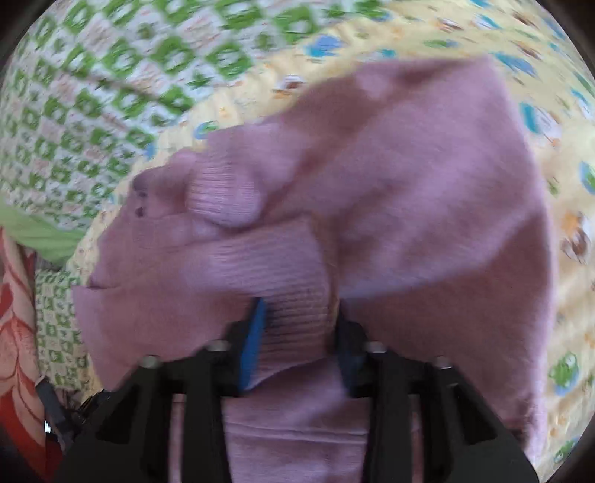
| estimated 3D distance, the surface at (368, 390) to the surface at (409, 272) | 50 mm |
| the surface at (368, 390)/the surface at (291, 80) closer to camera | the surface at (368, 390) |
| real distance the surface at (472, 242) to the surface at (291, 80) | 183 mm |
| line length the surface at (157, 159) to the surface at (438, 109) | 266 mm |
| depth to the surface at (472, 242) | 73 mm |
